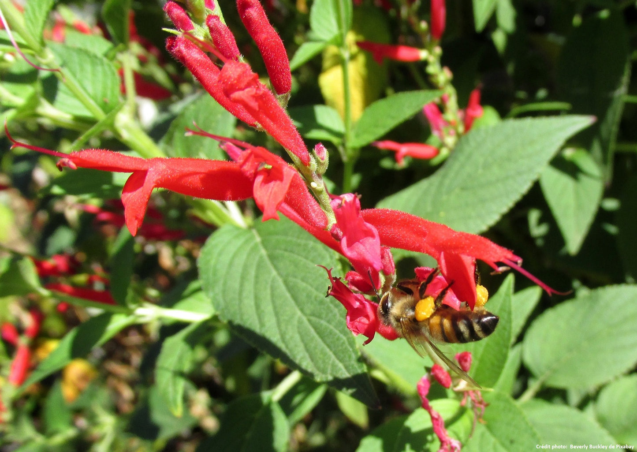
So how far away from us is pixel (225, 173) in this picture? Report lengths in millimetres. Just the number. 71
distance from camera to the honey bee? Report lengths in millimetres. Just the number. 78
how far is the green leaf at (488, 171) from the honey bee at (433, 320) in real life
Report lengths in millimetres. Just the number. 35
